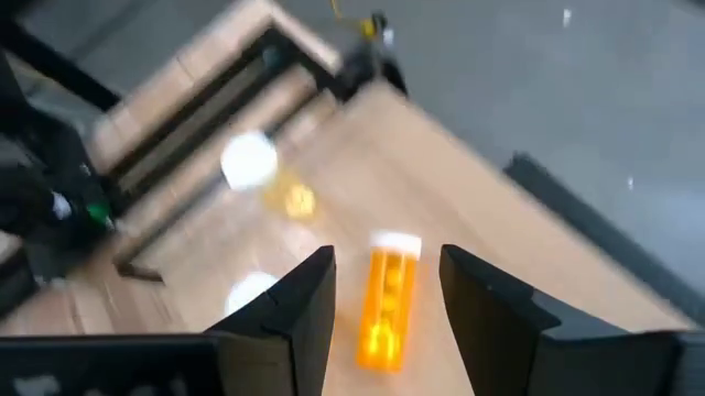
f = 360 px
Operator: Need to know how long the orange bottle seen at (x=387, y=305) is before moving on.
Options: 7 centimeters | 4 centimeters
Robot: 7 centimeters
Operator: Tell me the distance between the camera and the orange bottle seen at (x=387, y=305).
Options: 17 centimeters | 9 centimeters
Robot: 17 centimeters
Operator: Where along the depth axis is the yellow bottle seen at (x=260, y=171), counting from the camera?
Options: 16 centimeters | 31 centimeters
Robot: 16 centimeters
